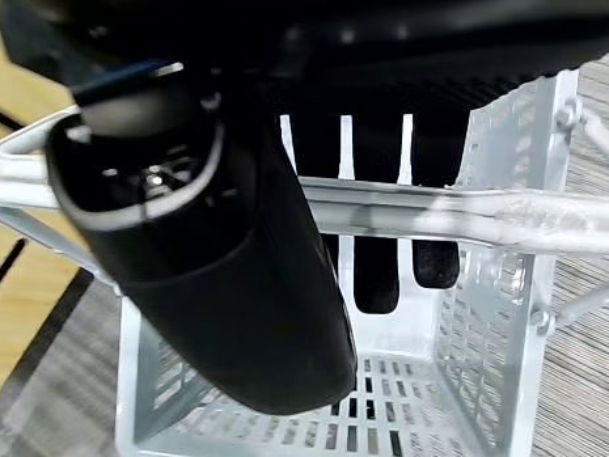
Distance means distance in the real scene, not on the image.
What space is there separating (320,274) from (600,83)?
2.481ft

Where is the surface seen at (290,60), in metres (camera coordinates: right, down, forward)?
(-0.002, -0.024, 0.057)

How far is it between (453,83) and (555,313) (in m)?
0.22

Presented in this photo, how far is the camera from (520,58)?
2.23 inches

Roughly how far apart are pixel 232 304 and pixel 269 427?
0.27m

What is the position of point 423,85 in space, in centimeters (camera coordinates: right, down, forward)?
(2.1, -2.5, 6.8)

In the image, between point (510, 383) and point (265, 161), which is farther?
point (510, 383)

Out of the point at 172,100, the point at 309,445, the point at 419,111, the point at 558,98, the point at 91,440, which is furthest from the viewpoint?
the point at 91,440

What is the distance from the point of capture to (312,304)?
7.1cm

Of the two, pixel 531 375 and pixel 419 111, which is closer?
pixel 419 111

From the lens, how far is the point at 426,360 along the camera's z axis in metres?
0.41

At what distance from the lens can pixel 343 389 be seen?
9.1 cm

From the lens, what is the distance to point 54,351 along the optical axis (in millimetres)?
745

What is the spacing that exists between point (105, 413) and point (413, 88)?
0.78 m

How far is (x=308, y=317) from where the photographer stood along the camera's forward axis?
0.07 metres

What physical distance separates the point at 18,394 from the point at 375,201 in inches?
34.30

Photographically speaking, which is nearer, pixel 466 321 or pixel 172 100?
pixel 172 100

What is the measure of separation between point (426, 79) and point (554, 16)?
0.02m

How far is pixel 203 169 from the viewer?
2.09 inches

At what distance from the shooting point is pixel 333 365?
0.08 m

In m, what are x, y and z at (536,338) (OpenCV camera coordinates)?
(0.144, 0.068, 0.229)

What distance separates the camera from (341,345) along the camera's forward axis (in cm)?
8.4

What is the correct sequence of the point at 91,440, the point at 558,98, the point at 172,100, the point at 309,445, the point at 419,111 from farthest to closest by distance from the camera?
the point at 91,440
the point at 309,445
the point at 558,98
the point at 419,111
the point at 172,100
